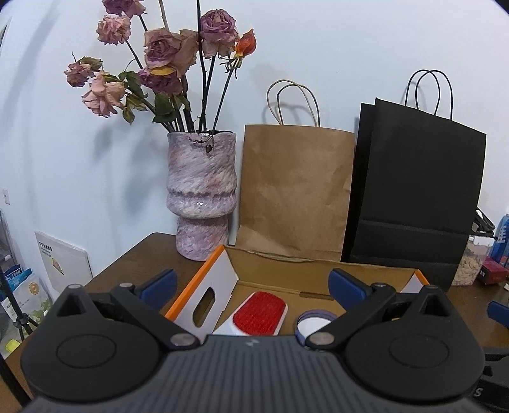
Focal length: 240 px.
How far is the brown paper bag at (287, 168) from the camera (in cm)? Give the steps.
Actual size ≈ 20.4 cm
Endpoints: (242, 164), (351, 174)
Size in pixels = √((351 - 242)² + (174 - 164)²) = 109 px
Distance = focal length × actual size / size in pixels = 240 × 20.4 / 109 = 44.9 cm
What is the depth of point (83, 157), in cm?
56.4
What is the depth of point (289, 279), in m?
0.366
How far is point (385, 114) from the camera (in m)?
0.310
